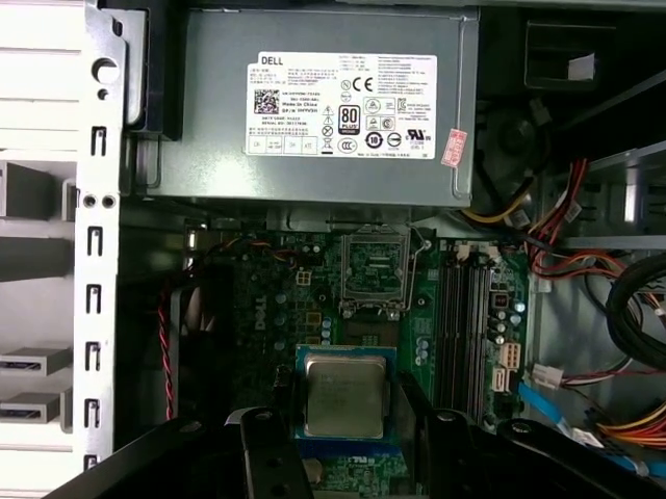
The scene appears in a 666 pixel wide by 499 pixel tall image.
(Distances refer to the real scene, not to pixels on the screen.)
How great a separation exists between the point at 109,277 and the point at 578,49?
8.29 inches

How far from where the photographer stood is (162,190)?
17.0 cm

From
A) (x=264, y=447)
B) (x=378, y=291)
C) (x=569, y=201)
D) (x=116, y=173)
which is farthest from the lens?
(x=378, y=291)

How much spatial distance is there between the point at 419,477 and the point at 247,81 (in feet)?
0.509

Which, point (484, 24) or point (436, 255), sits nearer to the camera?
point (484, 24)

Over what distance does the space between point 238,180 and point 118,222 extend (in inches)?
1.92

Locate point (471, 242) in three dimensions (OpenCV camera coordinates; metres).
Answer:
(0.104, -0.011, 0.304)

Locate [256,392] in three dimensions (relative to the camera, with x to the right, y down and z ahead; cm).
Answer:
(-5.7, 10.3, 31.4)

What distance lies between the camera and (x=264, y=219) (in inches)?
12.37

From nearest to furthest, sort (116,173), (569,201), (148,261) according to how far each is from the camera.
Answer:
(116,173) → (148,261) → (569,201)

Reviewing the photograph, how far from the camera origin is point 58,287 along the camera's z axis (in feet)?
1.068

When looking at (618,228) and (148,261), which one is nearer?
(148,261)

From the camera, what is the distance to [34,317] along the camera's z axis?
32.6 cm

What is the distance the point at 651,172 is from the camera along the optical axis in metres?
0.265

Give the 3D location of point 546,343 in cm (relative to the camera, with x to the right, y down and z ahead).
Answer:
(17.4, 6.9, 32.9)

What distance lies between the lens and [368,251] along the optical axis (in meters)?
0.309

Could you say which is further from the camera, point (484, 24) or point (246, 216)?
point (246, 216)

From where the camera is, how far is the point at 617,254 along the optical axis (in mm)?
285

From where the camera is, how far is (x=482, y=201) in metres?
0.319

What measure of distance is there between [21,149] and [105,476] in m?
0.351

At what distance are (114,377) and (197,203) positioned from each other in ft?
0.281

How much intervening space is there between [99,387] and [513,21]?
0.221 metres

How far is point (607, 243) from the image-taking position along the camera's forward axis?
241 millimetres
